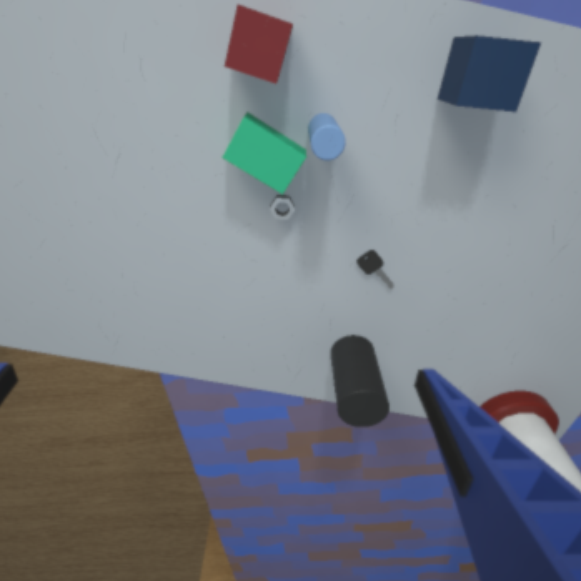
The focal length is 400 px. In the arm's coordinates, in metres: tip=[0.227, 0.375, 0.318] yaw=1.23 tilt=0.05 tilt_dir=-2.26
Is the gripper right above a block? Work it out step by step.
Block: at (265, 153)
Spot straight below the gripper: (267, 158)
Offset right in the image ≈ -0.001 m
Offset up in the image ≈ 0.003 m
Image right, in the arm's axes = (cos(yaw), sin(yaw)) = (cos(1.23), sin(1.23)) = (0.334, 0.942)
Image up, in the arm's axes = (-sin(yaw), cos(yaw)) = (-0.942, 0.334)
Move = offset right · image right + offset up · image up = -0.001 · (0.334, 0.942) + 0.003 · (-0.942, 0.334) = (-0.003, 0.000) m
Goal = tip + move = (0.227, 0.375) + (-0.003, 0.000) = (0.224, 0.375) m
Distance to move = √((-0.003)² + 0.000²) = 0.003 m
Lined up (within 0.02 m)? 0.003 < 0.02, so yes
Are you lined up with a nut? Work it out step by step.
Nut: at (282, 213)
Spot straight below the gripper: (267, 158)
Offset right in the image ≈ 0.013 m
Offset up in the image ≈ -0.055 m
Image right, in the arm's axes = (cos(yaw), sin(yaw)) = (cos(1.23), sin(1.23)) = (0.334, 0.942)
Image up, in the arm's axes = (-sin(yaw), cos(yaw)) = (-0.942, 0.334)
Move = offset right · image right + offset up · image up = 0.013 · (0.334, 0.942) + (-0.055) · (-0.942, 0.334) = (0.056, -0.006) m
Goal = tip + move = (0.227, 0.375) + (0.056, -0.006) = (0.283, 0.369) m
Distance to move = √(0.056² + (-0.006)²) = 0.056 m
Lined up (within 0.02 m)? 0.056 ≥ 0.02, so no
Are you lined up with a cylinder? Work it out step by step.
Cylinder: at (325, 137)
Spot straight below the gripper: (267, 158)
Offset right in the image ≈ 0.041 m
Offset up in the image ≈ 0.023 m
Image right, in the arm's axes = (cos(yaw), sin(yaw)) = (cos(1.23), sin(1.23)) = (0.334, 0.942)
Image up, in the arm's axes = (-sin(yaw), cos(yaw)) = (-0.942, 0.334)
Move = offset right · image right + offset up · image up = 0.041 · (0.334, 0.942) + 0.023 · (-0.942, 0.334) = (-0.008, 0.046) m
Goal = tip + move = (0.227, 0.375) + (-0.008, 0.046) = (0.219, 0.421) m
Distance to move = √((-0.008)² + 0.046²) = 0.047 m
Lined up (within 0.02 m)? 0.047 ≥ 0.02, so no
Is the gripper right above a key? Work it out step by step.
Key: at (373, 265)
Spot straight below the gripper: (267, 158)
Offset right in the image ≈ 0.103 m
Offset up in the image ≈ -0.104 m
Image right, in the arm's axes = (cos(yaw), sin(yaw)) = (cos(1.23), sin(1.23)) = (0.334, 0.942)
Image up, in the arm's axes = (-sin(yaw), cos(yaw)) = (-0.942, 0.334)
Move = offset right · image right + offset up · image up = 0.103 · (0.334, 0.942) + (-0.104) · (-0.942, 0.334) = (0.132, 0.062) m
Goal = tip + move = (0.227, 0.375) + (0.132, 0.062) = (0.359, 0.437) m
Distance to move = √(0.132² + 0.062²) = 0.146 m
Lined up (within 0.02 m)? 0.146 ≥ 0.02, so no
